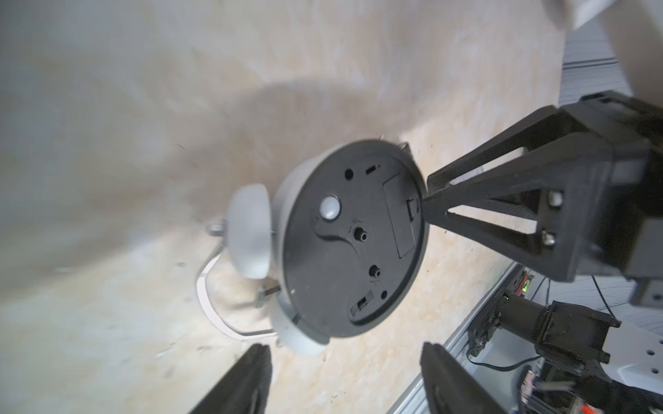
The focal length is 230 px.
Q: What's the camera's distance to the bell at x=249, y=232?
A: 0.099 meters
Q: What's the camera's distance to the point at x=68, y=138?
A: 0.097 meters
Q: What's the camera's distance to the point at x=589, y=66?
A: 0.404 meters
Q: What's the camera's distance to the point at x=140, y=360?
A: 0.127 meters
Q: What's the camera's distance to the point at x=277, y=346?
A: 0.176 meters
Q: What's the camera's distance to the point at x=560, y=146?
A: 0.090 meters
